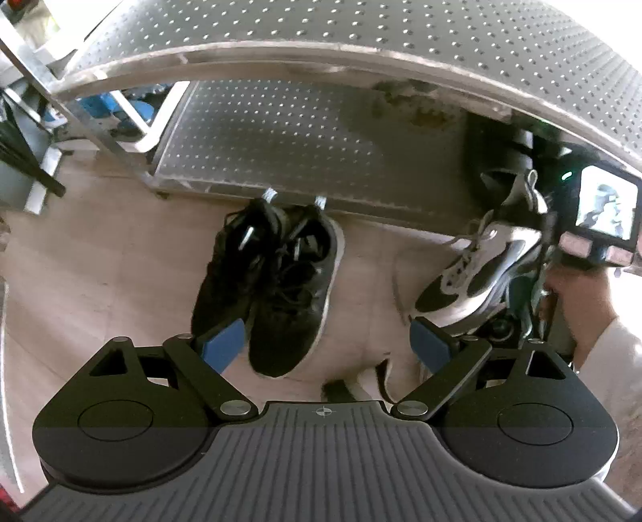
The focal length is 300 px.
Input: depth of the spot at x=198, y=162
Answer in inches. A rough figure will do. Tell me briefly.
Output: The spot at x=198, y=162 lies at roughly 18 in from the camera.
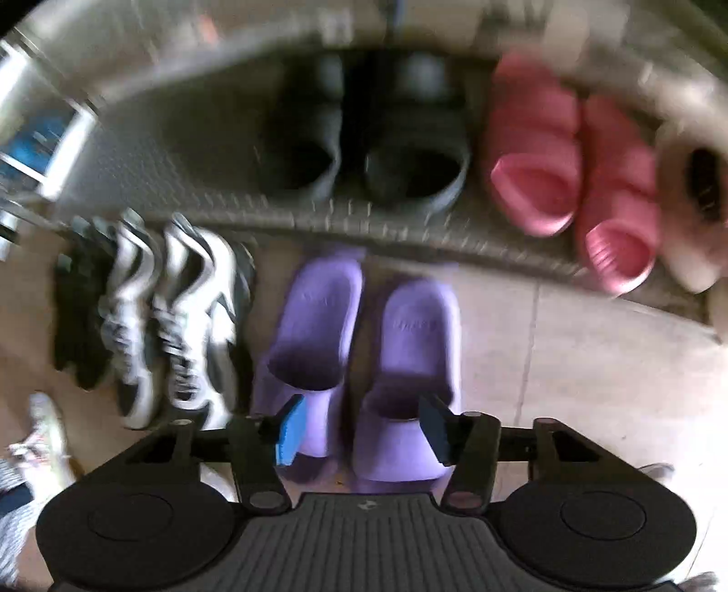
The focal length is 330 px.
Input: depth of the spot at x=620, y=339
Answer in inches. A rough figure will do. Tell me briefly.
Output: The spot at x=620, y=339 lies at roughly 13 in from the camera.
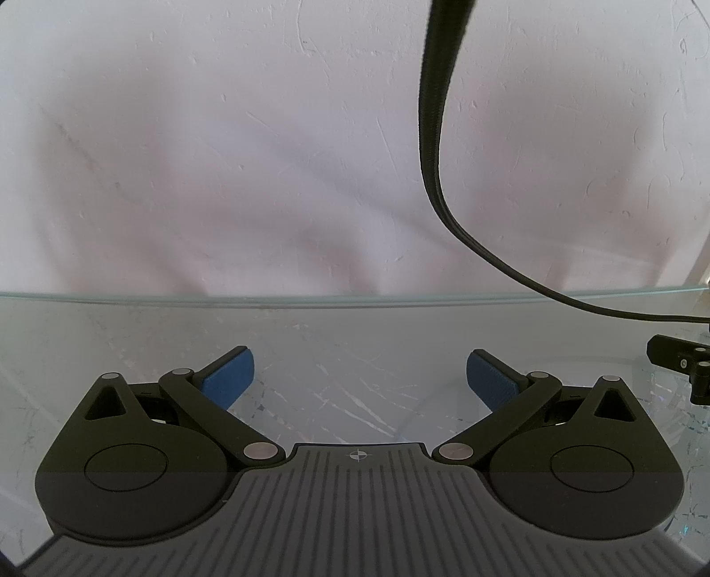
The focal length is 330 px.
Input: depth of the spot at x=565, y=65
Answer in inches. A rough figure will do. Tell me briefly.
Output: The spot at x=565, y=65 lies at roughly 8 in from the camera.
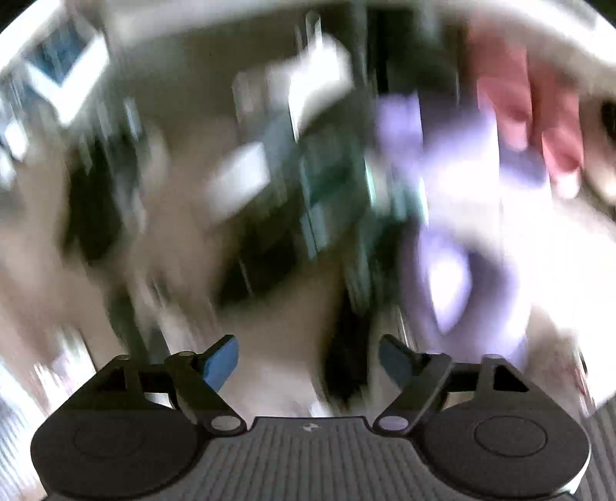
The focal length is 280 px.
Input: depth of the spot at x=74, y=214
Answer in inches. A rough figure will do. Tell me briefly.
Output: The spot at x=74, y=214 lies at roughly 10 in from the camera.
